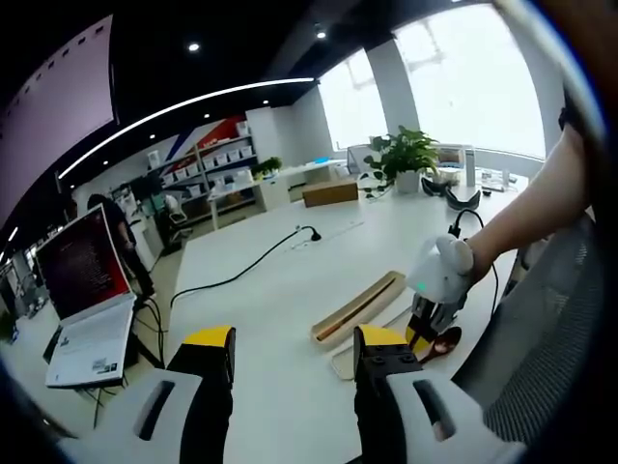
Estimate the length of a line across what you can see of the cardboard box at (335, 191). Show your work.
True span ≈ 29.0 cm
Edges: (304, 196), (356, 188)
Apparent span = sqrt((356 - 304)^2 + (196 - 188)^2) = 53 px
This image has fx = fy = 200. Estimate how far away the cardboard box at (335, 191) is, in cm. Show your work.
Depth = focal length * true span / apparent span = 200 * 29.0 / 53 = 109.4 cm
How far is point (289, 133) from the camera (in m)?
5.913
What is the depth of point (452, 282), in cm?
17.0
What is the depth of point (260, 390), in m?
0.259
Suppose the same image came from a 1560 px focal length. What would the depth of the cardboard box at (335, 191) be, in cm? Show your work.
Depth = focal length * true span / apparent span = 1560 * 29.0 / 53 = 853.6 cm
